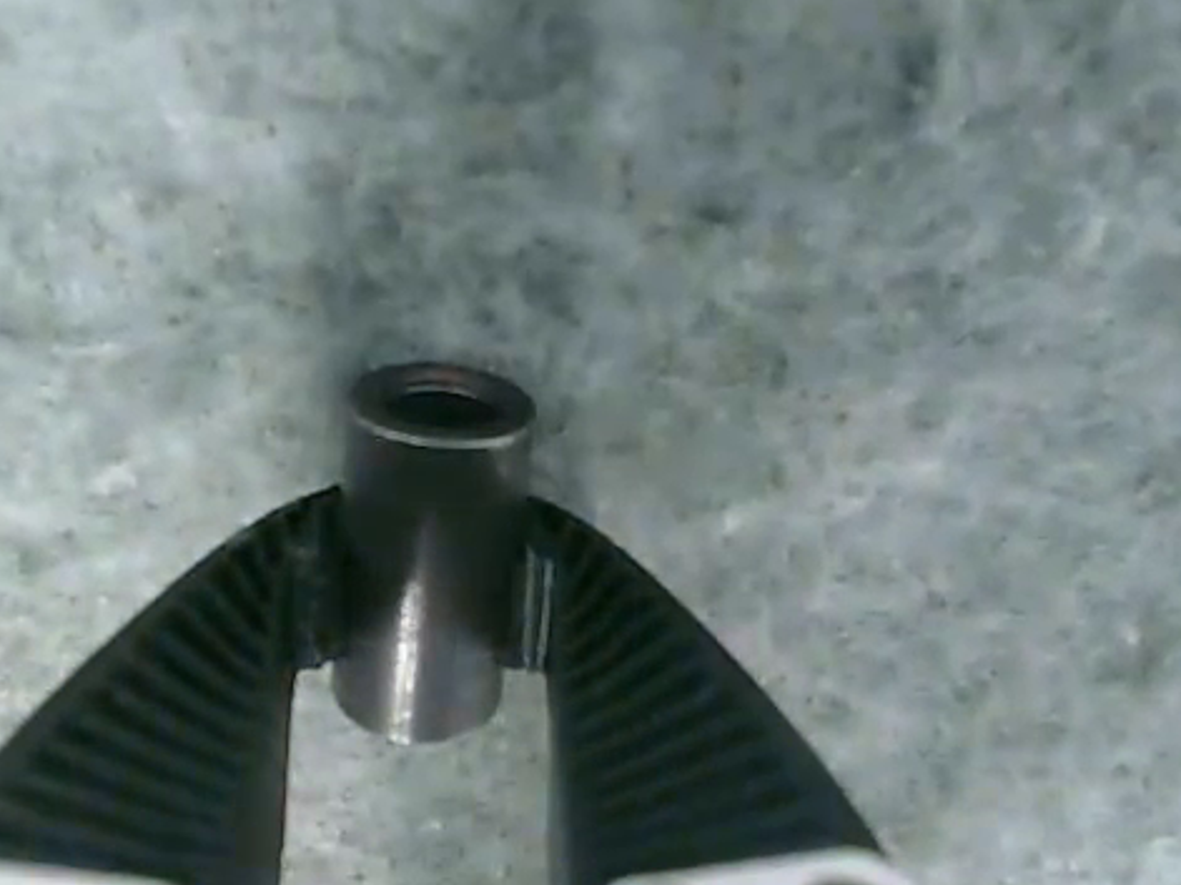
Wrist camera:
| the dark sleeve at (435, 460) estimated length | 39 mm |
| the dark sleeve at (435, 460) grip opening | 18 mm |
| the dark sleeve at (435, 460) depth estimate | 105 mm |
